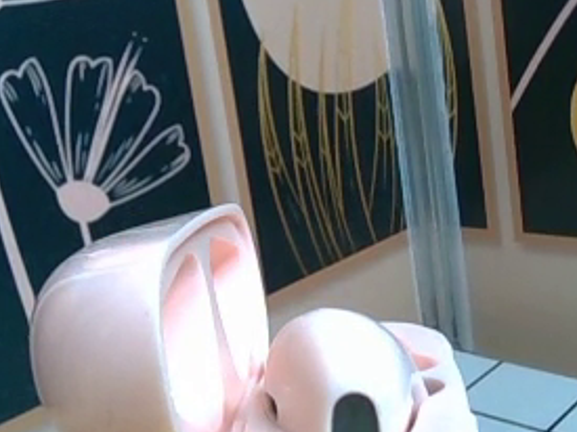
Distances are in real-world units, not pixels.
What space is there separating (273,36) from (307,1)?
56mm

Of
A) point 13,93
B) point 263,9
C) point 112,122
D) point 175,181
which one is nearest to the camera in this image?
point 13,93

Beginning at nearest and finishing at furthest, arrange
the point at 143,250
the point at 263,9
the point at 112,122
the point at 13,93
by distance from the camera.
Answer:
the point at 143,250 → the point at 13,93 → the point at 112,122 → the point at 263,9

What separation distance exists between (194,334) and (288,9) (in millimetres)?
700

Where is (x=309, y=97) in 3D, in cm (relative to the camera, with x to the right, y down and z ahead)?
(2.1, -11.2, 78.0)

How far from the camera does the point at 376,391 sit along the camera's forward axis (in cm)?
6.8

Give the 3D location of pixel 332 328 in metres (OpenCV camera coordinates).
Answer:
(0.004, 0.010, 0.073)

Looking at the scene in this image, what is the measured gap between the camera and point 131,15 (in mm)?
643

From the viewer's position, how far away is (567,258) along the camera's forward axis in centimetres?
80.9

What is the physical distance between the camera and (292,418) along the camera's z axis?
71 mm

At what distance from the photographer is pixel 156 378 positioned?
0.240 feet

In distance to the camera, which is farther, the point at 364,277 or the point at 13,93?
the point at 364,277

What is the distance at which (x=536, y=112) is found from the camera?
31.06 inches

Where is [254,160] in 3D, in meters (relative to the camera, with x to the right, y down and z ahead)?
(-0.029, -0.050, 0.741)

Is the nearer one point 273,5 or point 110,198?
point 110,198

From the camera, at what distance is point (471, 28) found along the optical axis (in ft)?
2.67

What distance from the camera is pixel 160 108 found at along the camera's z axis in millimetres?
668

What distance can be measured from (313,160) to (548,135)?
22.9 centimetres

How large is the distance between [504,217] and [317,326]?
80.8 cm

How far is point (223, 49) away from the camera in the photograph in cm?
70.7

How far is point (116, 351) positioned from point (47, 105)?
0.56 metres
